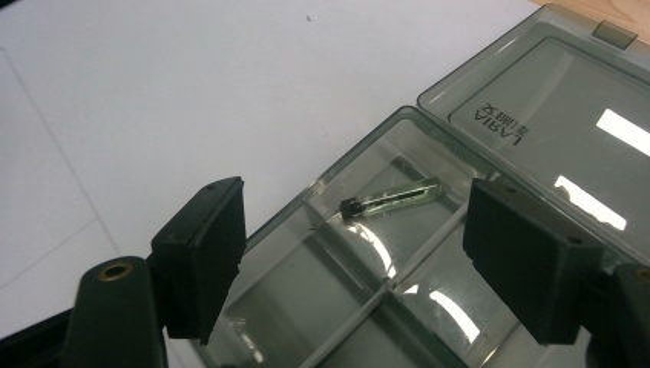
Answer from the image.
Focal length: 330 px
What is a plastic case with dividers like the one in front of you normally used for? Storing and sorting small items.
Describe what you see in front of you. An open, see-through grey plastic case with divided compartments sits on a white surface, and a small clear tube-like item with a dark end lies in one compartment. The lid is folded back to the right and has dark lettering on it. My two dark gripper fingers reach in from the left and right, and a bit of wood-coloured surface shows in the top right corner.
What distance is there between the box near (380, 155) and point (215, 167) (centimetres)? ~9.6 centimetres
What's the distance from my viewpoint to point (514, 207) (centimetres)? ~7.9 centimetres
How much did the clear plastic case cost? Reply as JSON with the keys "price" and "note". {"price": null, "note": "The photo doesn't show what the case cost, so I can't tell."}
Estimate, in the real 3D scene, the distance from point (219, 144) to point (431, 284). Give it in centimetres. ~14.1 centimetres
When you look at this photo, can you tell me which of the two, point (276, 295) or the box near (380, 155), is positioned farther away from the camera that took it? the box near (380, 155)
